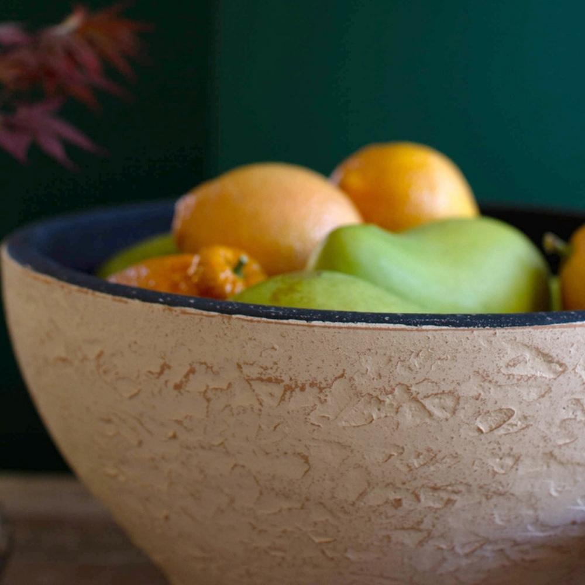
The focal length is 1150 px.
Straight-line distance, the green pear seen at [445, 264] to the yellow citrus fruit seen at [264, 213]?
a: 0.091m
b: 0.052m
c: 0.029m
d: 0.161m
-> a: 0.091m
Depth-wise, pixel [463, 38] or the yellow citrus fruit seen at [264, 213]: which comes first?
a: the yellow citrus fruit seen at [264, 213]
b: pixel [463, 38]
-> a: the yellow citrus fruit seen at [264, 213]
From where this photo was taken, how far away is the green pear seen at [445, 264]?
a: 0.943m
b: 0.508m
-> b: 0.508m
how far between pixel [463, 38] and pixel [238, 498]
a: 0.386m
b: 0.203m
-> a: 0.386m
Give me the depth of pixel [224, 377].
a: 0.413m
b: 3.891m
c: 0.872m
d: 1.842m
-> a: 0.413m
which of pixel [374, 192] and pixel [238, 498] does the camera see from farther away
a: pixel [374, 192]
b: pixel [238, 498]
-> a: pixel [374, 192]
